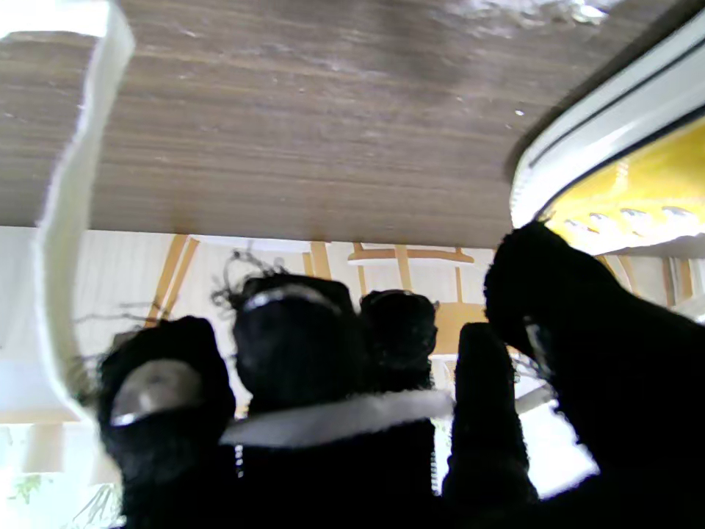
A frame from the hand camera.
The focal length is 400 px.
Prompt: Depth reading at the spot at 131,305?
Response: 36.8 cm

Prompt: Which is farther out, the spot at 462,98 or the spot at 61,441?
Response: The spot at 61,441

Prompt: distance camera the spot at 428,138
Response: 18.7 cm

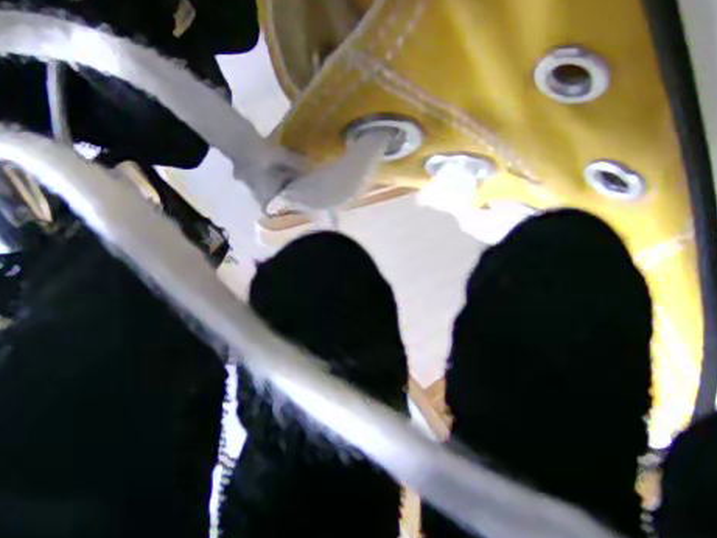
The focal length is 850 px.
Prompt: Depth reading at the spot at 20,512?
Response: 6.1 cm

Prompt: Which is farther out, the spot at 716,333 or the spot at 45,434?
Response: The spot at 716,333

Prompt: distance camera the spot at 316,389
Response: 8.7 cm

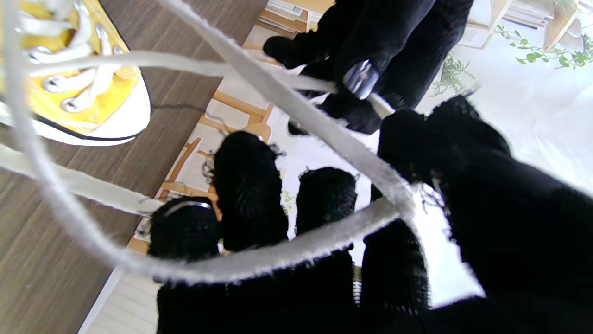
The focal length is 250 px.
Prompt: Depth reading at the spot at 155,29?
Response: 23.2 cm

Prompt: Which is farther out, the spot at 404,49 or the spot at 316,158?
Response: The spot at 316,158

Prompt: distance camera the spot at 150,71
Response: 25.5 cm

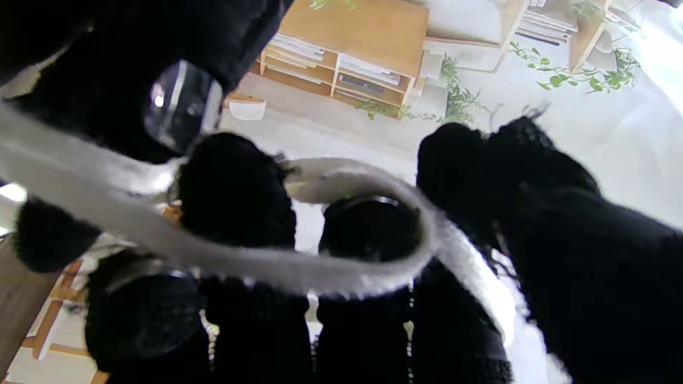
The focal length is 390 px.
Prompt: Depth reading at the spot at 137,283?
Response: 7.2 cm

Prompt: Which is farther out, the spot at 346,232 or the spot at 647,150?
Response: The spot at 647,150

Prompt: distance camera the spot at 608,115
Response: 68.8 cm

